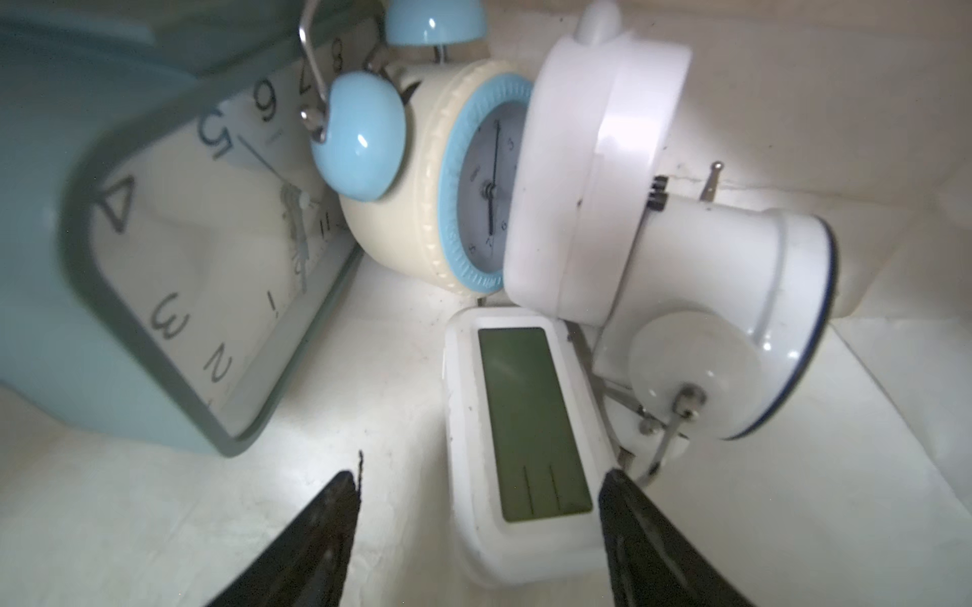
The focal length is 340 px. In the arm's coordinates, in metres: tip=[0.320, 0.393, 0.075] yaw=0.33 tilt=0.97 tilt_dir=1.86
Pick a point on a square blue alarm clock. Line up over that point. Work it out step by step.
Square blue alarm clock: at (158, 262)
Going straight down, the gripper lands at: (482, 495)
Gap right in the picture: about -0.074 m
Gap up in the picture: about 0.040 m
Picture right, in the arm's axes = (cos(yaw), sin(yaw)) = (cos(0.33), sin(0.33)) = (0.946, 0.324)
Picture up, in the arm's axes = (-sin(yaw), cos(yaw)) = (-0.324, 0.946)
Move = gap right * picture right + gap up * picture up = -0.074 * (0.946, 0.324) + 0.040 * (-0.324, 0.946) = (-0.083, 0.014) m
Target = tip + move = (0.320, 0.393) + (-0.083, 0.014) = (0.237, 0.407) m
Length of the move = sqrt((-0.083)^2 + 0.014^2) = 0.084 m
Lined up to begin with (within 0.02 m)? 0.084 >= 0.02, so no
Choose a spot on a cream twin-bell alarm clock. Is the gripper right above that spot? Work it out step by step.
Cream twin-bell alarm clock: at (420, 210)
Going straight down, the gripper lands at: (482, 495)
Gap right in the picture: about -0.022 m
Gap up in the picture: about 0.075 m
Picture right, in the arm's axes = (cos(yaw), sin(yaw)) = (cos(0.33), sin(0.33)) = (0.946, 0.324)
Picture up, in the arm's axes = (-sin(yaw), cos(yaw)) = (-0.324, 0.946)
Move = gap right * picture right + gap up * picture up = -0.022 * (0.946, 0.324) + 0.075 * (-0.324, 0.946) = (-0.045, 0.064) m
Target = tip + move = (0.320, 0.393) + (-0.045, 0.064) = (0.275, 0.457) m
Length of the move = sqrt((-0.045)^2 + 0.064^2) = 0.078 m
Lined up (within 0.02 m)? 0.078 >= 0.02, so no
